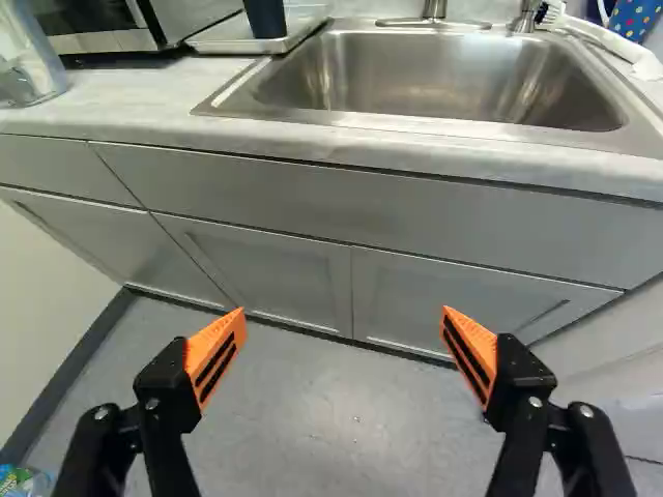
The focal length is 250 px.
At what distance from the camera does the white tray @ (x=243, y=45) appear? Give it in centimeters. Roughly 47.6 centimeters.
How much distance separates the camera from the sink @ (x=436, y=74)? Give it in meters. Roughly 0.603 meters.
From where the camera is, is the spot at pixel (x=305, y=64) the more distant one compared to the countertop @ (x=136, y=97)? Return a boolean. True
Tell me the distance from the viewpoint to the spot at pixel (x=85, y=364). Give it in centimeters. Roughly 102.4 centimeters.
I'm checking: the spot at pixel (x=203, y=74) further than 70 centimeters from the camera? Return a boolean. False
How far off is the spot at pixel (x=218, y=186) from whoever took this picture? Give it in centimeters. Roughly 41.8 centimeters.
